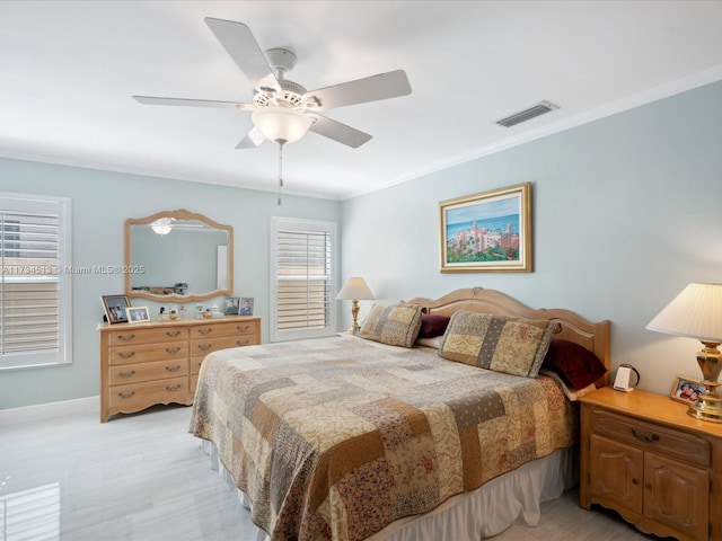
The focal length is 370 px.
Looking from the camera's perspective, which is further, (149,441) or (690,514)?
(149,441)

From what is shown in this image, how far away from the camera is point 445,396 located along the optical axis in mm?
2002

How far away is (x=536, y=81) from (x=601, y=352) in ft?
5.93

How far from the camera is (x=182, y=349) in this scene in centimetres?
390

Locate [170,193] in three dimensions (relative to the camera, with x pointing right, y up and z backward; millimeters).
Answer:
(-2177, 885, -4289)

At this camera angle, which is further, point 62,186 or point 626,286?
point 62,186

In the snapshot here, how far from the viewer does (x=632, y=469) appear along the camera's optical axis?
2.06 metres

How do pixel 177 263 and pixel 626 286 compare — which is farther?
pixel 177 263

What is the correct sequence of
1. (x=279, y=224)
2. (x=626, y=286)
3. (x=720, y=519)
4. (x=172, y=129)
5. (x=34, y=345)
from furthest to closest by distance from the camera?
(x=279, y=224)
(x=34, y=345)
(x=172, y=129)
(x=626, y=286)
(x=720, y=519)

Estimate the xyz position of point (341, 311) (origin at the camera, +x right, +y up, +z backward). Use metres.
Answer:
(-0.29, -0.60, -5.44)

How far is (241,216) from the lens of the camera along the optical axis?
473 cm

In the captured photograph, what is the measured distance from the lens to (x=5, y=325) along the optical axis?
351 cm

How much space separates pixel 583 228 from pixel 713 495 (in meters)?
1.68

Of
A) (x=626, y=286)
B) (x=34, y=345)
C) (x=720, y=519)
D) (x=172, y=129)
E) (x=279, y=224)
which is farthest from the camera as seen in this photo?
(x=279, y=224)

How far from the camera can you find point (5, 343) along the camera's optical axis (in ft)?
11.5

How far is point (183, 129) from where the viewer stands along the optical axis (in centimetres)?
295

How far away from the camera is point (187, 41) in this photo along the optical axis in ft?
5.98

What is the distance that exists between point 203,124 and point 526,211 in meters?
2.64

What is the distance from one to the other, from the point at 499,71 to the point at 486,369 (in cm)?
188

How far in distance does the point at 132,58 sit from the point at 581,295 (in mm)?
3199

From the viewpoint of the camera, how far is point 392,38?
1.82 m

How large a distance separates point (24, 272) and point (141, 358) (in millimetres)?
1364

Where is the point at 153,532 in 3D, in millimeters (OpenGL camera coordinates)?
(-1134, -1436, -2051)
